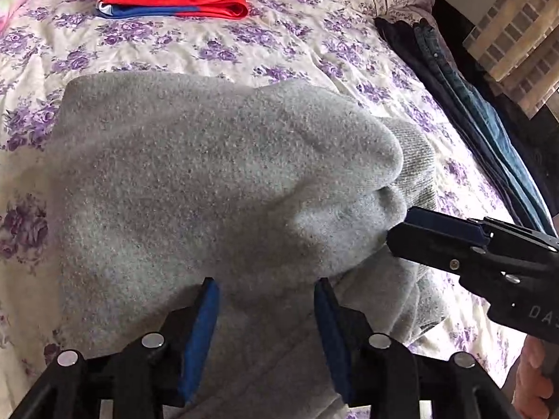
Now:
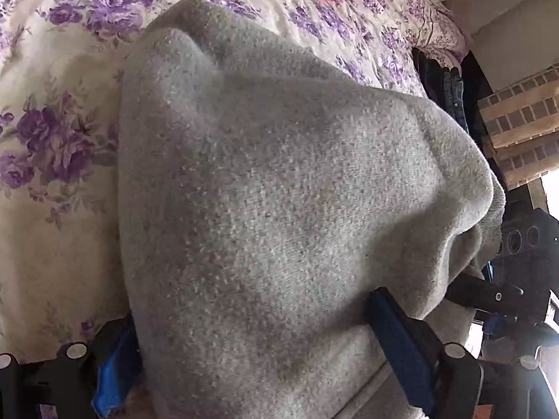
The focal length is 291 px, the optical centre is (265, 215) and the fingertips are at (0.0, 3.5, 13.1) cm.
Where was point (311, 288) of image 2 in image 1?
[153, 272]
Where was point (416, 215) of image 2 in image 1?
[267, 196]
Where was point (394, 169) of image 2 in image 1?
[222, 162]
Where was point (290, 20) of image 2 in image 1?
[199, 58]
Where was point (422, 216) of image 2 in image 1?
[278, 195]
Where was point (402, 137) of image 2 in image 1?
[236, 127]
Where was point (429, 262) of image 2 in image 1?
[289, 239]
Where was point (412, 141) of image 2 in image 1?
[255, 126]
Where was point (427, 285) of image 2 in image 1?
[298, 259]
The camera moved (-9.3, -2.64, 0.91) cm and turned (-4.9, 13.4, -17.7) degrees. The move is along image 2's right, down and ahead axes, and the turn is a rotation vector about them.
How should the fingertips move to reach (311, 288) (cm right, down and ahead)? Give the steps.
Same point in image 1: (153, 272)
Lens distortion: small
Corrected for the turn = (153, 272) rotated by (4.9, -13.4, 17.7) degrees = (57, 200)
Parallax in x = 57 - 311 = -254 px
Pixels from centre = 57 - 265 = -208 px
Depth = (focal length × move right - pixels from centre × move ahead) / parallax = (291 × (-9.3) - (-208) × 0.91) / (-254) = (-2706.3 - (-189.28)) / (-254) = -2517.02 / (-254) = 9.9 cm
Right of the camera = (x - centre x) × depth / focal length = (311 - 265) × 9.9 / 291 = 1.6 cm
Down from the camera = (y - centre y) × depth / focal length = (288 - 215) × 9.9 / 291 = 2.5 cm
Offset = (right, down, depth) - fingertips = (1.6, 2.5, 9.9) - (0.0, 3.5, 13.1) = (1.6, -1.0, -3.2) cm
Between the fingers? maybe
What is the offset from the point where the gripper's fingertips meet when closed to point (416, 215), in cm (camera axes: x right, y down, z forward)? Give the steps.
Same point in image 1: (267, 196)
Lens distortion: large, but it mostly cancels out here
Corrected for the turn = (267, 196) rotated by (4.9, -13.4, 17.7) degrees = (208, 161)
Parallax in x = 208 - 416 = -208 px
Pixels from centre = 208 - 265 = -57 px
Depth = (focal length × move right - pixels from centre × move ahead) / parallax = (291 × (-9.3) - (-57) × 0.91) / (-208) = (-2706.3 - (-51.87)) / (-208) = -2654.43 / (-208) = 12.8 cm
Right of the camera ≈ 7.3 cm
Down from the camera ≈ 0.0 cm
Offset = (right, down, depth) - fingertips = (7.3, 0.0, 12.8) - (0.0, 3.5, 13.1) = (7.3, -3.5, -0.3) cm
Between the fingers? no
